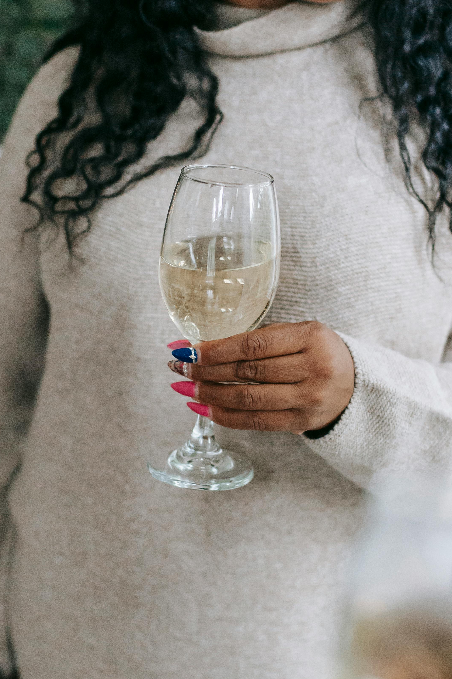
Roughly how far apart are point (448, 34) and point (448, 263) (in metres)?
0.22

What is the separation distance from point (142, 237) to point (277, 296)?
15cm

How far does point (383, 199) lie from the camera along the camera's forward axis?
892mm

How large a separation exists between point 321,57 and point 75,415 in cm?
45

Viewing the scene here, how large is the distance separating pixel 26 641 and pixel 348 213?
0.60m

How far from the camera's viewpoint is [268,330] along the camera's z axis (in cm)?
72

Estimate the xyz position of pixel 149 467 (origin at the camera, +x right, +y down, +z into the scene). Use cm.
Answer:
(-6, 11, 80)

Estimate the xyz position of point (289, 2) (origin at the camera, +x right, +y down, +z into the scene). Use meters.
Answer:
(0.06, -0.34, 0.94)

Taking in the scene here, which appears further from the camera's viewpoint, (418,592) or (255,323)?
(255,323)

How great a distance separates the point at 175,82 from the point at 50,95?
0.17m

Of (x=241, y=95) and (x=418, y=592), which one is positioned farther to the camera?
(x=241, y=95)

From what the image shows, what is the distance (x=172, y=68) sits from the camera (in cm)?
96

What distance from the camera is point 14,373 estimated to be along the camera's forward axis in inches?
43.4

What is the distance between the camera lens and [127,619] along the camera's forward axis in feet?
3.18

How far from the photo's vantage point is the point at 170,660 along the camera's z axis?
3.11 feet

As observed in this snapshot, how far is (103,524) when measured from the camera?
0.98 meters

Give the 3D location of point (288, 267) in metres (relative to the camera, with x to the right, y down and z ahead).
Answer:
(0.06, -0.07, 0.89)

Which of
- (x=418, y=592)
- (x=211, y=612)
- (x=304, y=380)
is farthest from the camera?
(x=211, y=612)

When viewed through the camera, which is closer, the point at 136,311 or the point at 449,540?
the point at 449,540

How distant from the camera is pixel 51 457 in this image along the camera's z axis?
3.37 ft

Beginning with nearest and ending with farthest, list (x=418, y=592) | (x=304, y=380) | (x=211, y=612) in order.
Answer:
(x=418, y=592) < (x=304, y=380) < (x=211, y=612)

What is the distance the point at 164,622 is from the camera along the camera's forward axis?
3.11 feet

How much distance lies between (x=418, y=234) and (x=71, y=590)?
0.52 metres
